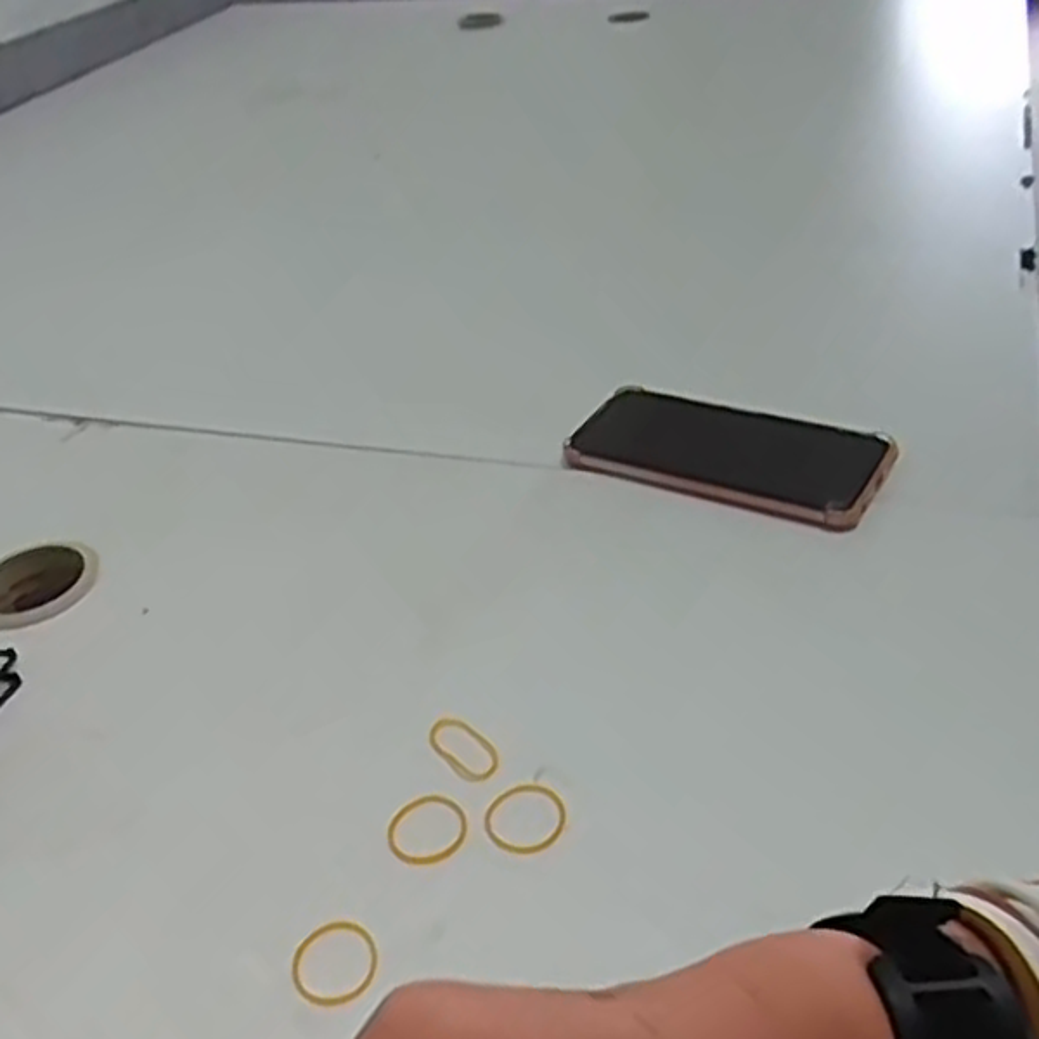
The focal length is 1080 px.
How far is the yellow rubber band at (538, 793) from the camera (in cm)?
40.5
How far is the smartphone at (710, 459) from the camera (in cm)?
57.4
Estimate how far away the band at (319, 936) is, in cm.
36.6
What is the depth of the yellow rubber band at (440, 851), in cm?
40.5
